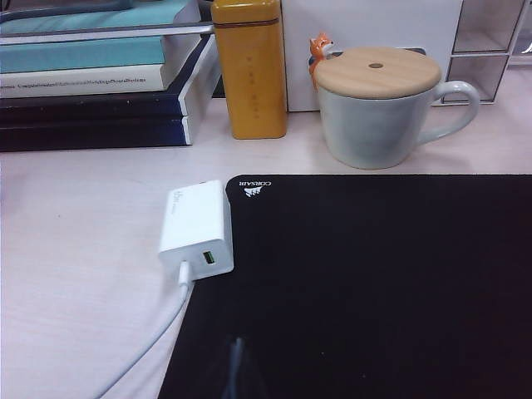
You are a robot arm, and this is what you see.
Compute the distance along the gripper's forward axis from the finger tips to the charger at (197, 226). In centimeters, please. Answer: 14.2 centimeters.
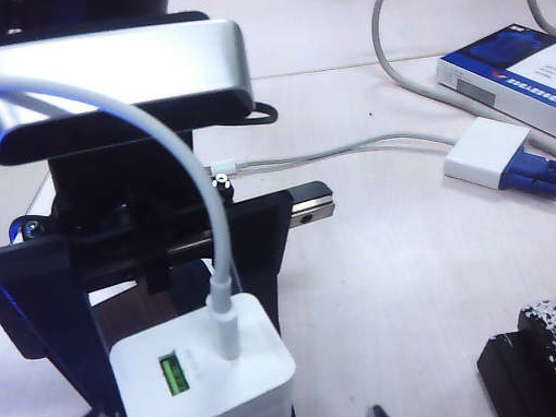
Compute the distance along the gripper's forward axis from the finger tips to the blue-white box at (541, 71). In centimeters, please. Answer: 34.6 centimeters.
